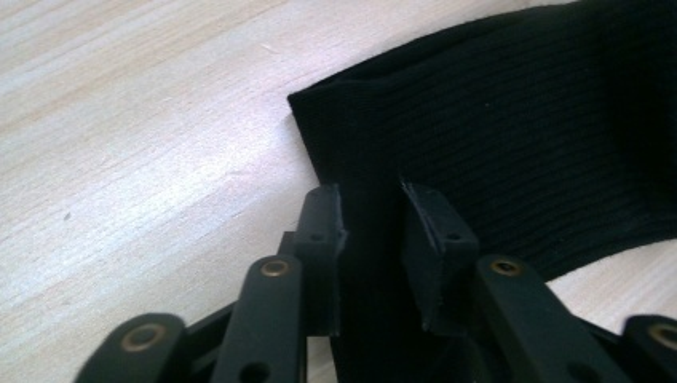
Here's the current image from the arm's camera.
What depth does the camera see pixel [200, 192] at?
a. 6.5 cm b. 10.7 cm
b. 10.7 cm

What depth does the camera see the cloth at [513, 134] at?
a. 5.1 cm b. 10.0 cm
b. 10.0 cm

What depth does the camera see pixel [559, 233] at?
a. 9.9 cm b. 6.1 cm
a. 9.9 cm

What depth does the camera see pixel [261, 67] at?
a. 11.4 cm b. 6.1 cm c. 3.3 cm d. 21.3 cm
a. 11.4 cm

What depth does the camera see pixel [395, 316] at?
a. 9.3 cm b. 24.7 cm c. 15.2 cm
a. 9.3 cm

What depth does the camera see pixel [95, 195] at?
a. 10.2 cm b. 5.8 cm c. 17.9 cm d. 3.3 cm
a. 10.2 cm

